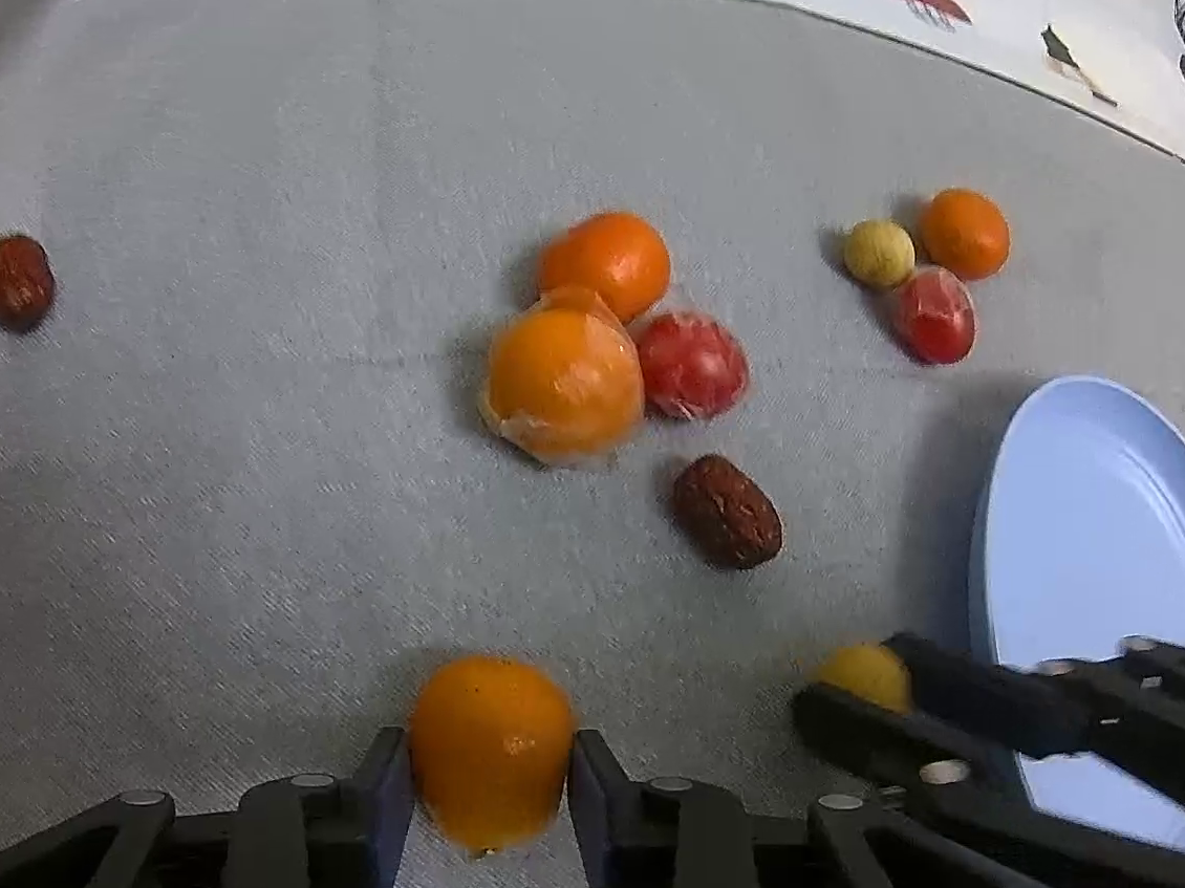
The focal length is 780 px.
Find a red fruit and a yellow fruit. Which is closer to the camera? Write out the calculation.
Red fruit: at (695, 368), depth ≈ 19.8 cm
Yellow fruit: at (492, 728), depth ≈ 14.2 cm
Compare the depths: 14.2 < 19.8
Closer to the camera: yellow fruit
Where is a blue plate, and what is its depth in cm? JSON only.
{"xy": [1103, 534], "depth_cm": 23.3}
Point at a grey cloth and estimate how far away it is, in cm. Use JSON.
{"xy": [177, 538], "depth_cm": 18.6}
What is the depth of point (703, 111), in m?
0.261
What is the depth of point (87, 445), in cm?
18.8
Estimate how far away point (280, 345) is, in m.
0.204
